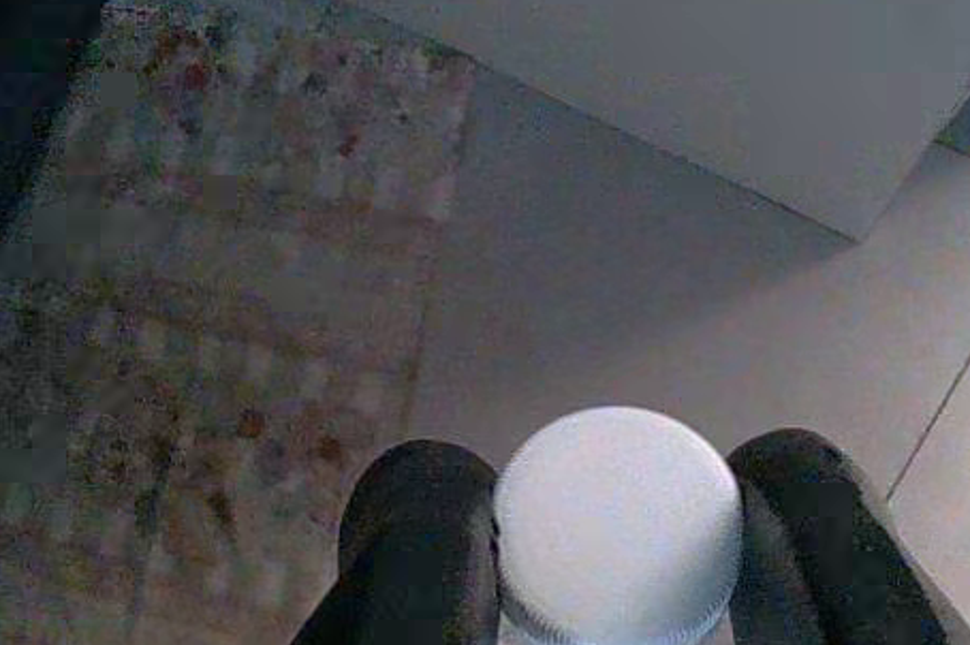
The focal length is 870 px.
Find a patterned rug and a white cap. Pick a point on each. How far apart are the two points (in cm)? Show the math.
Patterned rug: pixel (195, 321), depth ≈ 71.4 cm
White cap: pixel (618, 502), depth ≈ 9.0 cm
Offset across the image ≈ 31.6 cm
Depth offset = 71.4 − 9.0 = 62.4 cm
Straight-line distance = √(offset across the image² + depth offset²) = √(31.6² + 62.4²) = 69.9 cm
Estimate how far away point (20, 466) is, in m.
0.740
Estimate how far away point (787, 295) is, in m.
0.629
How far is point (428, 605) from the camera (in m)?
0.069
